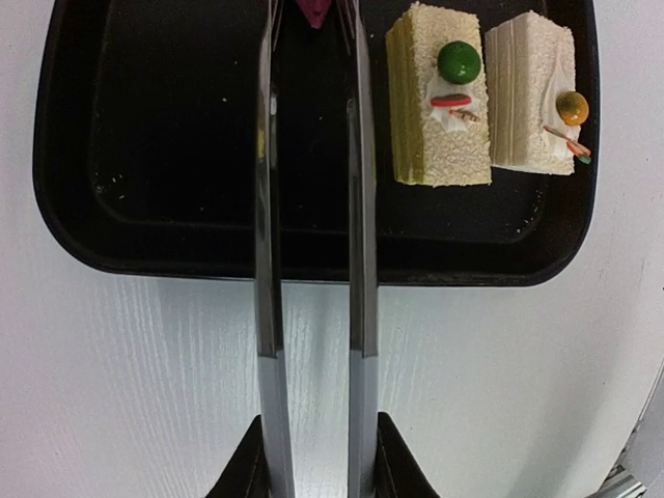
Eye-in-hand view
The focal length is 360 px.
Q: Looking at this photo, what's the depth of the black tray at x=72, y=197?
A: 4.6 in
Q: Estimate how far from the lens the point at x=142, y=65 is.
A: 4.8 in
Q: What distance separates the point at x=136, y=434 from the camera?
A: 6.2 in
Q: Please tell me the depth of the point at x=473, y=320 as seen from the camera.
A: 6.5 in
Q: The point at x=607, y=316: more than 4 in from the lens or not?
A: yes
